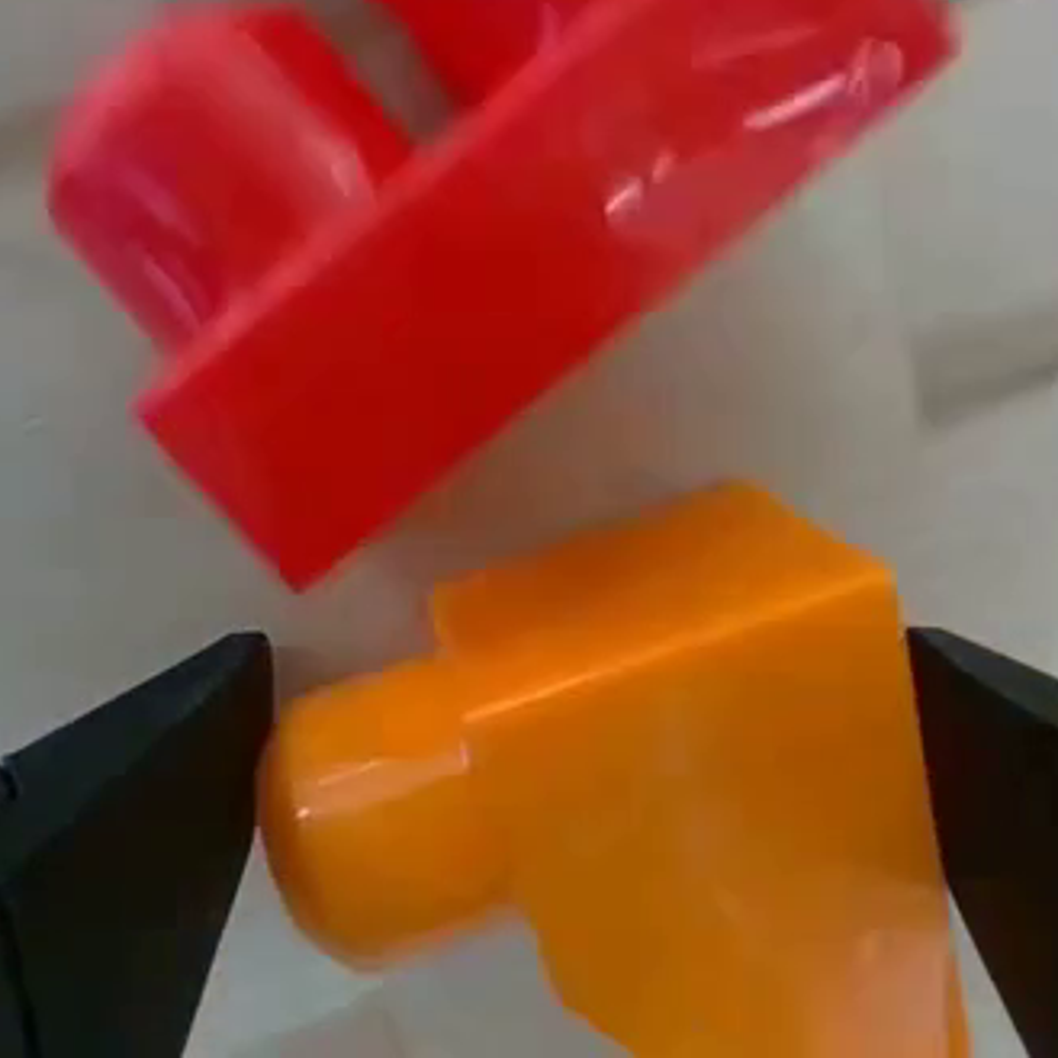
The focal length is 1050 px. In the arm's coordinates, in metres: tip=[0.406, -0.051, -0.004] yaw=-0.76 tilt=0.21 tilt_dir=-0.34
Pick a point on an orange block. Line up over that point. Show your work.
Orange block: at (647, 754)
Going straight down, the gripper lands at: (590, 670)
Error right in the picture: about -0.002 m
Error up in the picture: about 0.004 m
Picture right, in the arm's axes = (cos(yaw), sin(yaw)) = (cos(-0.76), sin(-0.76)) = (0.725, -0.689)
Picture up, in the arm's axes = (-sin(yaw), cos(yaw)) = (0.689, 0.725)
Move = error right * picture right + error up * picture up = -0.002 * (0.725, -0.689) + 0.004 * (0.689, 0.725) = (0.001, 0.004) m
Target = tip + move = (0.406, -0.051) + (0.001, 0.004) = (0.407, -0.047) m
Length of the move = sqrt(0.001^2 + 0.004^2) = 0.004 m
Lined up before the move (within 0.02 m)? 0.004 < 0.02, so yes
